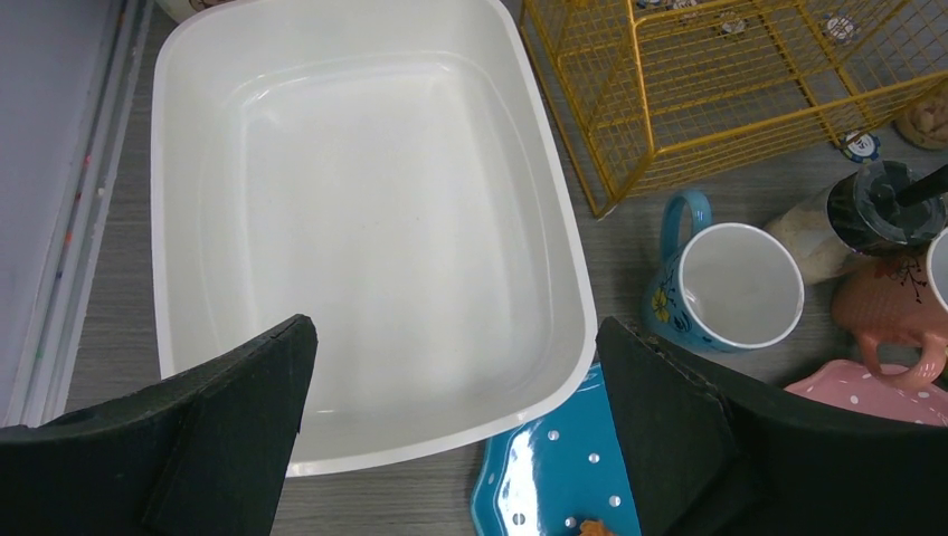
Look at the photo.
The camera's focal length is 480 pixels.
how far is the white tub at column 359, row 223 away from the gripper tips
[m] Tell me briefly.
Answer:
roughly 0.280 meters
